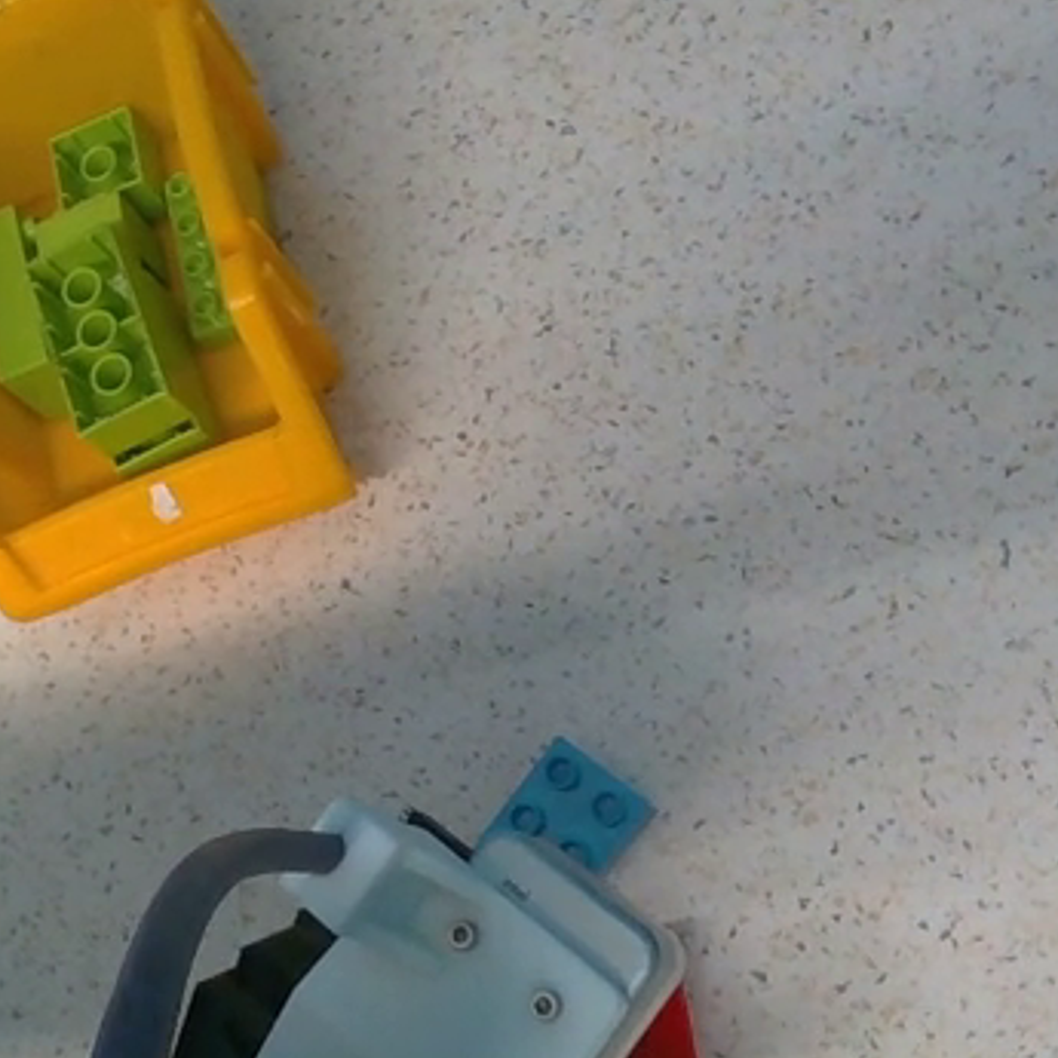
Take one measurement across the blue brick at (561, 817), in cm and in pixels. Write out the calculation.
True size ≈ 3.3 cm
Endpoints: (522, 787), (614, 859)
Size in the image = sqrt((614 - 522)^2 + (859 - 787)^2) = 117 px
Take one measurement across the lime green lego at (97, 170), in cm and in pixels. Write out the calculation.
True size ≈ 3.7 cm
Endpoints: (55, 177), (158, 160)
Size in the image = sqrt((158 - 55)^2 + (177 - 160)^2) = 104 px
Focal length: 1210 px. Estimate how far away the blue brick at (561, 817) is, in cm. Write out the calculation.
Distance = focal length * true size / size in the image = 1210 * 3.3 / 117 = 34.1 cm
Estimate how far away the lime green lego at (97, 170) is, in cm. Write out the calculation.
Distance = focal length * true size / size in the image = 1210 * 3.7 / 104 = 43.0 cm
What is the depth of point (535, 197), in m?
0.387
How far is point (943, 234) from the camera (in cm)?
34.7
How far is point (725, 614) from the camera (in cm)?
34.3
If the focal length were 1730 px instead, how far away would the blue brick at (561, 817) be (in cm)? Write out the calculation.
Distance = focal length * true size / size in the image = 1730 * 3.3 / 117 = 48.8 cm
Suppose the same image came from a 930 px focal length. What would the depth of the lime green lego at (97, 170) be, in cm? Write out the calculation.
Distance = focal length * true size / size in the image = 930 * 3.7 / 104 = 33.1 cm
